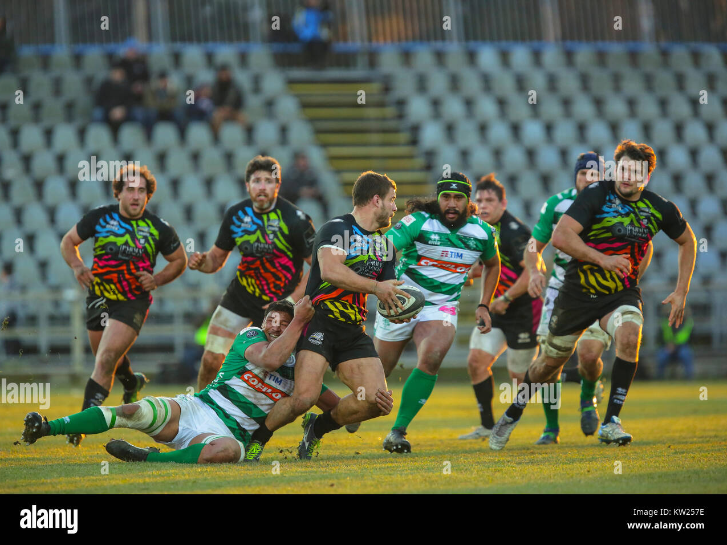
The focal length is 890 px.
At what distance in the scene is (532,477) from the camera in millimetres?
5748

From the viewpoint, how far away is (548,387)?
8.29 metres

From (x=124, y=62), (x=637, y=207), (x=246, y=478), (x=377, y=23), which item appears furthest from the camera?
(x=377, y=23)

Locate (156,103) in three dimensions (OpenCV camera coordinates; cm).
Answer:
(-438, -357, 1887)

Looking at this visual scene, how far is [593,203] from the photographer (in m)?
7.62

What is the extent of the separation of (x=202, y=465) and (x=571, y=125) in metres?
16.4

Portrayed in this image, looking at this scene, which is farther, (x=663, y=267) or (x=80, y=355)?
(x=663, y=267)

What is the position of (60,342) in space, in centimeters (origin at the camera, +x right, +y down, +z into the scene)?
(-534, 124, 1572)

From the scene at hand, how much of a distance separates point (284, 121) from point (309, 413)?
13.7 metres

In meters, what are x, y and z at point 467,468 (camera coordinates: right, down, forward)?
(0.73, 1.38, 6.27)

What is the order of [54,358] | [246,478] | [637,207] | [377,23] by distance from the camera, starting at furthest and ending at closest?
[377,23] > [54,358] > [637,207] > [246,478]

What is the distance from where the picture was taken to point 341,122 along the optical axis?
20.9 m

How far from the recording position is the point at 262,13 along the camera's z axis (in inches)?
837

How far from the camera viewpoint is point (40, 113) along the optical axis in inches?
750

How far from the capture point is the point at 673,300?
303 inches

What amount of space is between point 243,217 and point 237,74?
1246 cm

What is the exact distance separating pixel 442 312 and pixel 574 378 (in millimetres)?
2724

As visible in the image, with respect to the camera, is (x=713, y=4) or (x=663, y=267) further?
(x=713, y=4)

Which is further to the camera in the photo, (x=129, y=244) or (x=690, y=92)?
(x=690, y=92)

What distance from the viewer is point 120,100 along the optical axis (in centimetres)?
1849

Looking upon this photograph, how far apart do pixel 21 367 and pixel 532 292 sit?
10589 mm

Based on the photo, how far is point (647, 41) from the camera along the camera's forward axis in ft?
74.4

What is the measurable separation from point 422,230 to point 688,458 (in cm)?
285
